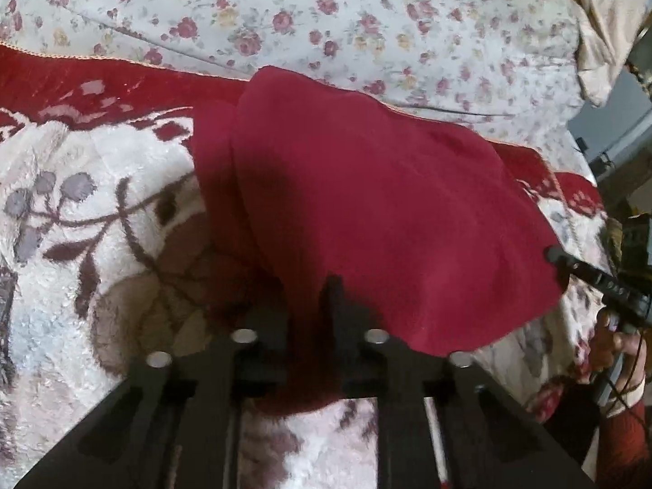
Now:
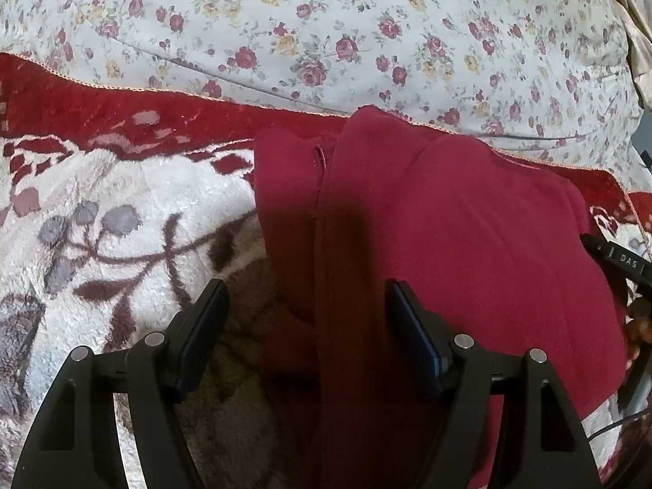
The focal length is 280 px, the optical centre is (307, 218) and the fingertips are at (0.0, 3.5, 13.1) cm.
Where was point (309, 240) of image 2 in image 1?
[236, 198]
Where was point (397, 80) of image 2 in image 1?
[328, 53]
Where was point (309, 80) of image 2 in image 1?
[244, 50]
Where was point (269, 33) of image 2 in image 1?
[211, 5]
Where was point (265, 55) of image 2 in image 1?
[205, 25]
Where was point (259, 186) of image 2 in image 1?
[196, 152]
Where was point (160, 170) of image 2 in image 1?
[109, 139]
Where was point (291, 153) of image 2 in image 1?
[221, 122]
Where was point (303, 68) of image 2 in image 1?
[240, 38]
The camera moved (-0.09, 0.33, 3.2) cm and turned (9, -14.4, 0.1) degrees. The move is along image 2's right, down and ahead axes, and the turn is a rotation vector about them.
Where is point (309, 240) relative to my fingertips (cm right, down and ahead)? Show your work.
Match in image 1: (236, 198)
Lens distortion: small
With the camera's turn undone = (236, 198) rotated by (-9, 14.4, -0.1) degrees = (308, 242)
Parallax in y = 242 - 240 = 2 px, too small to triangulate
Depth by eye ≈ 14.4 cm
Right of the camera = (x - centre x) * depth / focal length = (309 - 307) * 14.4 / 280 = 0.1 cm
Down from the camera = (y - centre y) * depth / focal length = (240 - 218) * 14.4 / 280 = 1.1 cm
From the fingertips = (right, down, depth) - fingertips = (0.1, 1.1, 14.4) - (0.0, 3.5, 13.1) = (0.1, -2.4, 1.3) cm
Between the fingers? no
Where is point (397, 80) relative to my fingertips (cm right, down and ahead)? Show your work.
Match in image 1: (328, 53)
Lens distortion: too large to triangulate
Depth by eye ≈ 28.4 cm
Right of the camera ≈ 10.4 cm
Down from the camera ≈ -15.9 cm
From the fingertips = (right, down, depth) - fingertips = (10.4, -15.9, 28.4) - (0.0, 3.5, 13.1) = (10.4, -19.4, 15.3) cm
Between the fingers? no
